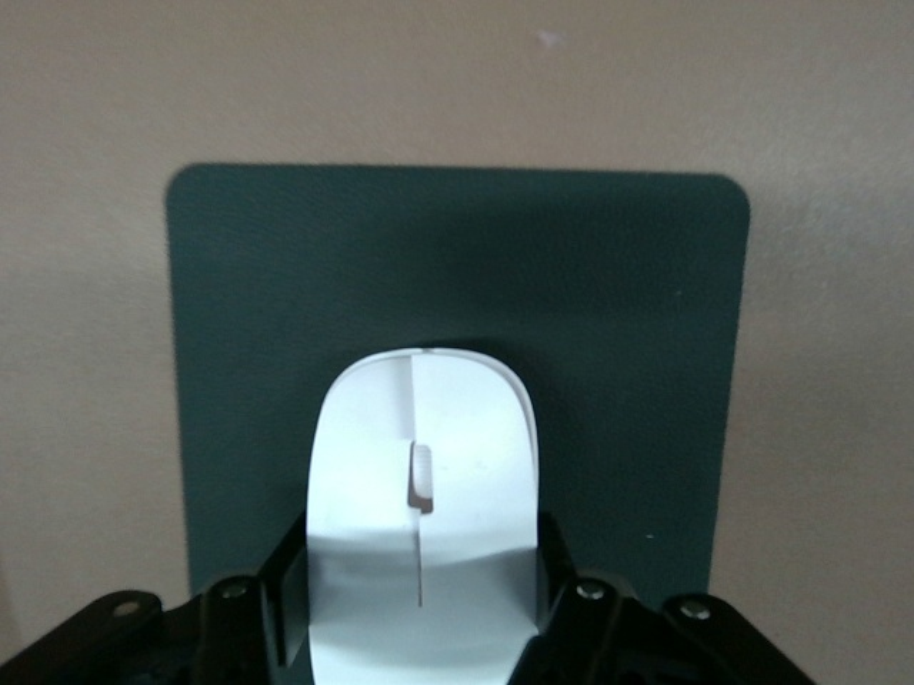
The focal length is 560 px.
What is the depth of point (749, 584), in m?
0.175
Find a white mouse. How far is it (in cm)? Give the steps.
Pixel: (423, 481)
Edges: (307, 516), (536, 516)
Span in the image = 536 - 307 = 229 px
Real span ~ 5.7 cm
Distance = focal length * real span / span in the image = 560 * 5.7 / 229 = 13.9 cm
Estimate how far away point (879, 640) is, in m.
0.178
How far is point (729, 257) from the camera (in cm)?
15.8
